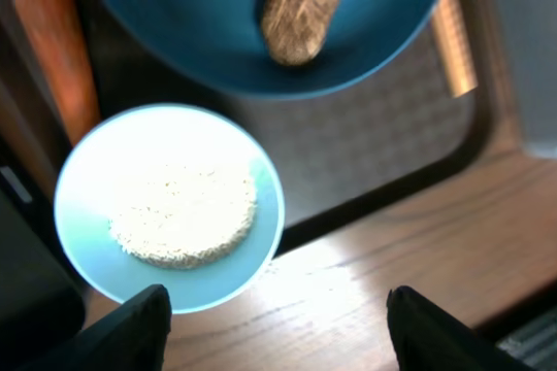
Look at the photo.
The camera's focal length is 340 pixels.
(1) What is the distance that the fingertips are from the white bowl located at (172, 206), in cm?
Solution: Looks like 14.0 cm.
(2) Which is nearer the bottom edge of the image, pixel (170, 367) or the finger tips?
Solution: Pixel (170, 367) is nearer the bottom of the image than the finger tips.
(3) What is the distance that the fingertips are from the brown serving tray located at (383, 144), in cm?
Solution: Looks like 18.1 cm.
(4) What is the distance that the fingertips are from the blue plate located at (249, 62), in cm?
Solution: Looks like 15.7 cm.
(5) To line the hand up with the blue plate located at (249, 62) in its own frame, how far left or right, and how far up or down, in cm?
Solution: It's 2.0 cm to the left and 5.0 cm up in the gripper's frame.
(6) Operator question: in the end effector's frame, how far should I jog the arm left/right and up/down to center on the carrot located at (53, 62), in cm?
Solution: To center the carrot located at (53, 62) on the tool axis, the gripper moves 12.0 cm to the left and 5.4 cm up.
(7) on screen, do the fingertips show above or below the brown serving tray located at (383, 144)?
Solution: In the picture, the fingertips are below the brown serving tray located at (383, 144).
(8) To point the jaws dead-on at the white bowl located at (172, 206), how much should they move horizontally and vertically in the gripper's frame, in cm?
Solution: The in-plane displacement from the gripper axis to the white bowl located at (172, 206) amounts to 7.0 cm to the left and 3.4 cm down.
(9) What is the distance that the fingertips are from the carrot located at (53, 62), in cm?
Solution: Looks like 17.5 cm.
